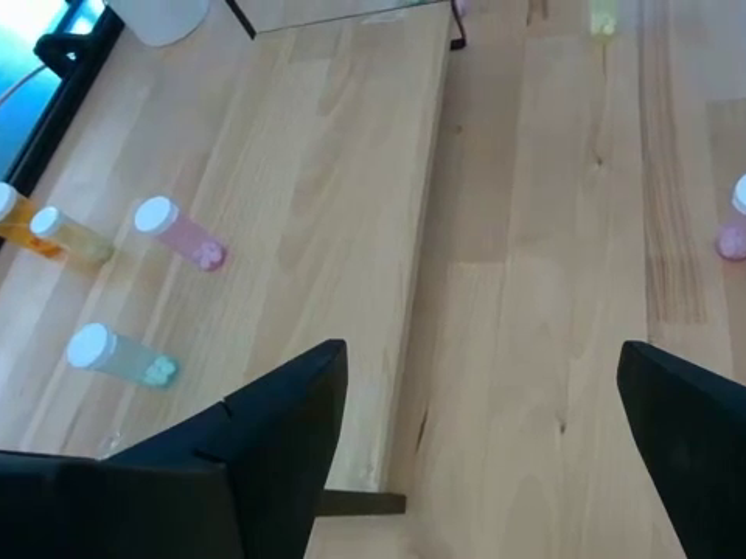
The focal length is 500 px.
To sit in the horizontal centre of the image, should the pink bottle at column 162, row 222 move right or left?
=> right
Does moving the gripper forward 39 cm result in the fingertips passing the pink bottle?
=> Yes
